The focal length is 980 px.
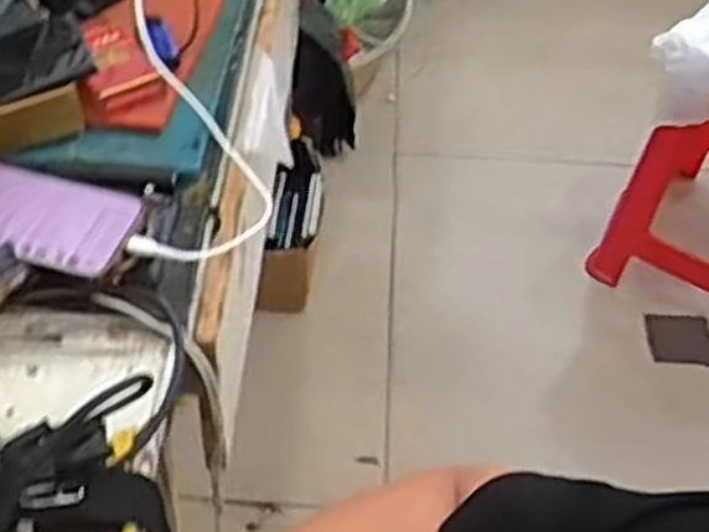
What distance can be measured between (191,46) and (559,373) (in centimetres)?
98.2

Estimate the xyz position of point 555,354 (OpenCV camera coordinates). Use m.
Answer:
(0.340, 0.149, 1.680)

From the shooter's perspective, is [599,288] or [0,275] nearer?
[0,275]

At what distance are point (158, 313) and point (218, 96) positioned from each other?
26.1 centimetres

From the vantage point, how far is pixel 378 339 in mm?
1666

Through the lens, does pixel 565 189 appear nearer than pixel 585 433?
No

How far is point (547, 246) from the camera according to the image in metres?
1.848

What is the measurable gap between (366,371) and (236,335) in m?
0.723

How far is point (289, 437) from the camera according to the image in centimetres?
149.5

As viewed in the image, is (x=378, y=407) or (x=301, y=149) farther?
(x=301, y=149)

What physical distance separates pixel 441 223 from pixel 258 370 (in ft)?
1.649

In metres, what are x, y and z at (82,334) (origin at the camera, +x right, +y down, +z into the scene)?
(-0.177, 0.044, 0.630)

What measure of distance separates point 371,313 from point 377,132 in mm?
569

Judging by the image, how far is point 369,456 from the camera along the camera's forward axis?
151.7cm

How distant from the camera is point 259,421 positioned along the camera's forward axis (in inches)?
58.78

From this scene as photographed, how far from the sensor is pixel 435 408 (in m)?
1.597

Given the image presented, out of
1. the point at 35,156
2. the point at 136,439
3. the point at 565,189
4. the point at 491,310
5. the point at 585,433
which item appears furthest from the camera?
the point at 565,189

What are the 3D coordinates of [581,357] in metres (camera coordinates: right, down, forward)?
(0.370, 0.149, 1.620)

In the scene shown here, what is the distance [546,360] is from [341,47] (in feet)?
2.487

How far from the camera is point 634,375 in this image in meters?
1.598

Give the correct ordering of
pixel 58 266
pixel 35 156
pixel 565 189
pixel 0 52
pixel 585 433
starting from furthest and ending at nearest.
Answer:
pixel 565 189 > pixel 585 433 > pixel 0 52 > pixel 35 156 > pixel 58 266

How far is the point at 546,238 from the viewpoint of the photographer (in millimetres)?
1857

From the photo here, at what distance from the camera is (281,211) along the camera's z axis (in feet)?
5.541
